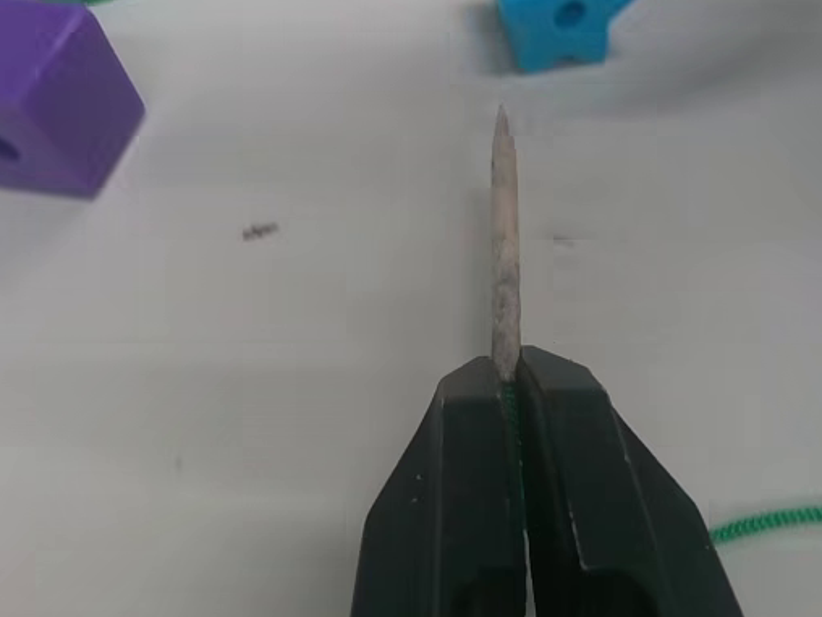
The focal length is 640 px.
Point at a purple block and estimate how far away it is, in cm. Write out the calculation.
Location: (38, 107)
Edges: (26, 188), (45, 3)
Size in the image = sqrt((45 - 26)^2 + (188 - 3)^2) = 186 px
Physical size ≈ 3.7 cm
Depth = focal length * physical size / size in the image = 640 * 3.7 / 186 = 12.7 cm
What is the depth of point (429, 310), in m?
0.120
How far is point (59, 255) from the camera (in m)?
0.132
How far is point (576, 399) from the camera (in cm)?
7.6
